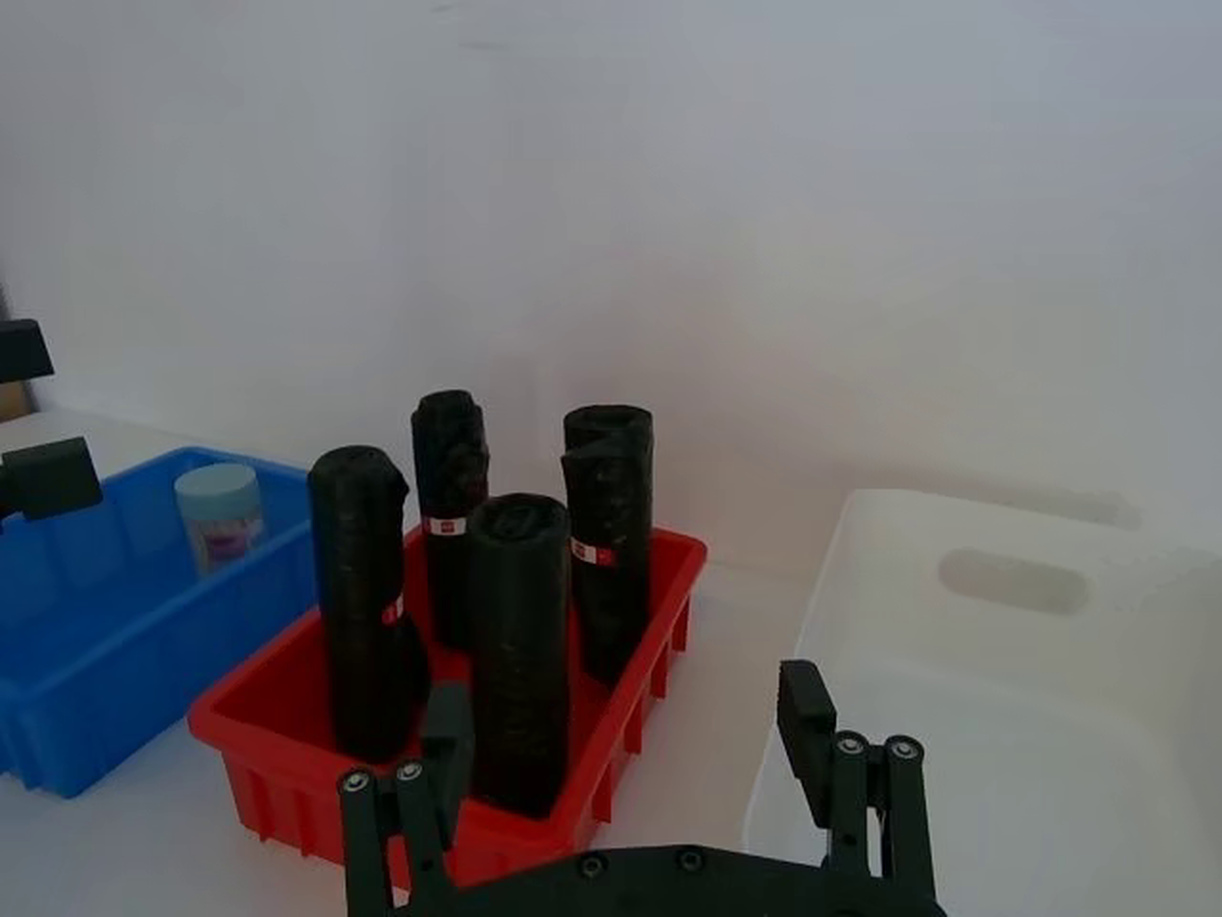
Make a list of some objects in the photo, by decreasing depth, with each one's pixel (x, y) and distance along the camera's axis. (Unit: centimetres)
1. small jar: [220, 503]; 48.0 cm
2. blue plastic bin: [109, 631]; 47.8 cm
3. white plastic bin: [1058, 679]; 42.2 cm
4. black plastic bag roll: [451, 451]; 41.2 cm
5. black plastic bag roll: [608, 461]; 38.2 cm
6. black plastic bag roll: [377, 658]; 35.8 cm
7. red plastic basket: [270, 725]; 35.4 cm
8. black plastic bag roll: [518, 597]; 28.7 cm

